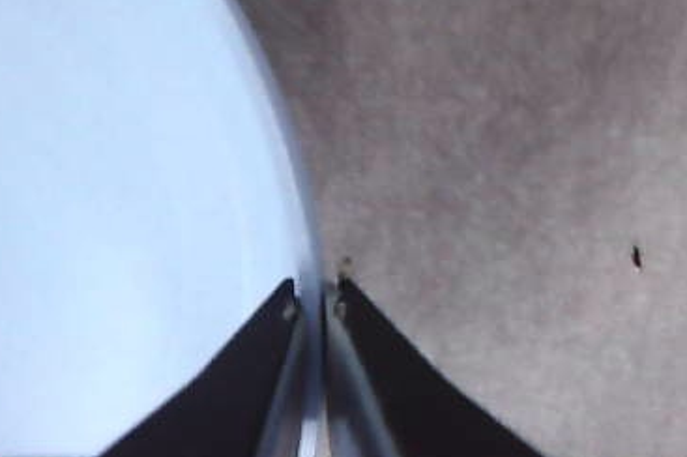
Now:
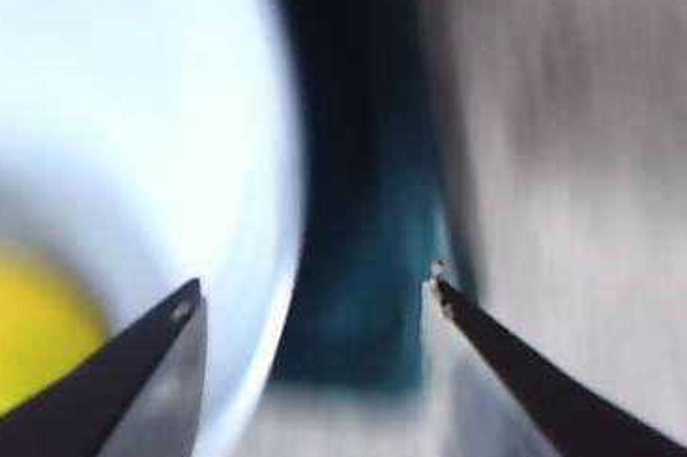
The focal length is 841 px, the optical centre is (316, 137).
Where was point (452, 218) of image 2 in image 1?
out of view
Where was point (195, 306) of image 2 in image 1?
on the gripper
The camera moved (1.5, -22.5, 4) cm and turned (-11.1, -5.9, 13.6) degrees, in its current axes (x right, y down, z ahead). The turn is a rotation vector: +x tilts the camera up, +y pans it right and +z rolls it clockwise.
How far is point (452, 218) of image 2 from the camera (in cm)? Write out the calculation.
Same point in image 1: out of view, so can't triangulate
Depth by eye: about 15.5 cm
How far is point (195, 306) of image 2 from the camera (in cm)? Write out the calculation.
Same point in image 1: it moves with the camera, so can't triangulate
Depth by eye: about 11.8 cm
